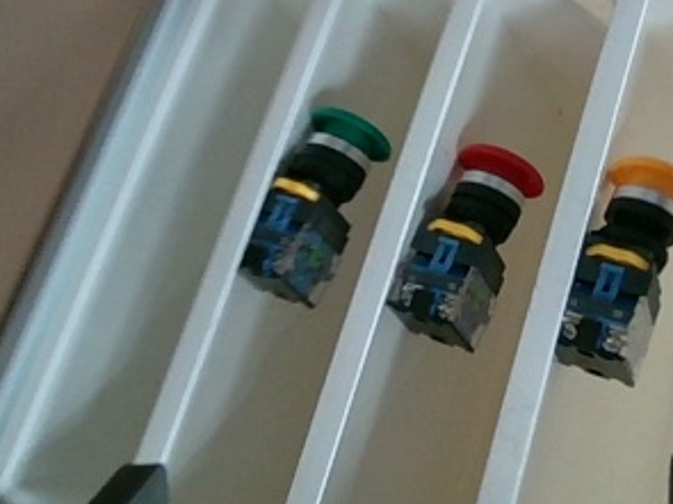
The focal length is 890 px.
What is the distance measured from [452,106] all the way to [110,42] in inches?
6.37

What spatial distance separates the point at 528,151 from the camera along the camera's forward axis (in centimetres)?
37.4

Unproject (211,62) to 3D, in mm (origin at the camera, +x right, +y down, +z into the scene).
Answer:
(-57, -87, 412)

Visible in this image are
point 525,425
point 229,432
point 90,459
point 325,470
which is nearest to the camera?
point 525,425

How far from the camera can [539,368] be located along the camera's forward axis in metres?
0.285

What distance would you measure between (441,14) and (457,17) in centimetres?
4.8

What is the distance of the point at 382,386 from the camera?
0.336 meters

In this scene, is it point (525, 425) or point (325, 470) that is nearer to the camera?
point (525, 425)

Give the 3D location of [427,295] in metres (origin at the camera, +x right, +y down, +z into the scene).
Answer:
(0.035, 0.016, 0.332)

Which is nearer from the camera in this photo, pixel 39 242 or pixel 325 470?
pixel 325 470

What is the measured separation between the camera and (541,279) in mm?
293

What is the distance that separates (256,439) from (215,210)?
102mm

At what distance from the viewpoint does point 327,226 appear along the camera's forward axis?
0.361m

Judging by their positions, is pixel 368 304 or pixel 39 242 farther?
pixel 39 242

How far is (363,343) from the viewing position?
12.52 inches

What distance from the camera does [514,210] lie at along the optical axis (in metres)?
0.345

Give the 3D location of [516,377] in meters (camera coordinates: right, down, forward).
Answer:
(0.058, 0.040, 0.286)

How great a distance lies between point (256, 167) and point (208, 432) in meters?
0.104

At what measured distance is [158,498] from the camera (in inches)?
6.28

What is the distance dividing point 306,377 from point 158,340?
7.6 cm

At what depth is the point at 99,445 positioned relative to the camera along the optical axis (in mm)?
400

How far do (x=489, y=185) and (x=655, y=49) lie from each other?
3.33 inches

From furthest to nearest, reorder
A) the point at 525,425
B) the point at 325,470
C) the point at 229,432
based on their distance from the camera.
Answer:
the point at 229,432
the point at 325,470
the point at 525,425
